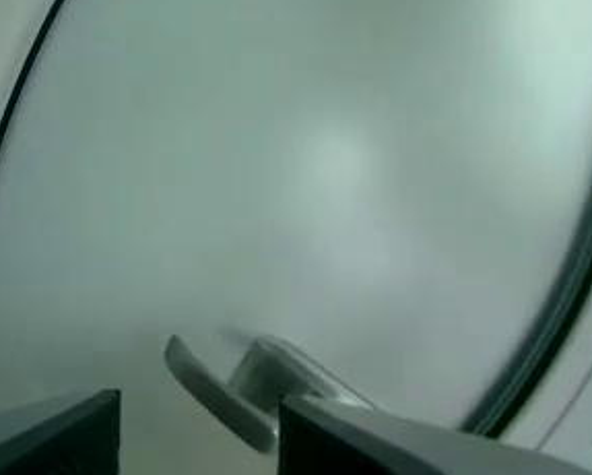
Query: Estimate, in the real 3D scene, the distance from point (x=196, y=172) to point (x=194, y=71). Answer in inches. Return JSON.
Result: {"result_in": 4.8}
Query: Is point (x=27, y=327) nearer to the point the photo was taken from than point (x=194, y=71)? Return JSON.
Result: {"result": false}
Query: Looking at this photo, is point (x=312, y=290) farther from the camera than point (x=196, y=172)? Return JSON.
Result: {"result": false}
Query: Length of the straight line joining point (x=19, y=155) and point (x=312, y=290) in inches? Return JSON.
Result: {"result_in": 23.4}
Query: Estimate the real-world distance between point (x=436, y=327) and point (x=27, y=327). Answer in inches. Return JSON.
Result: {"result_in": 21.7}
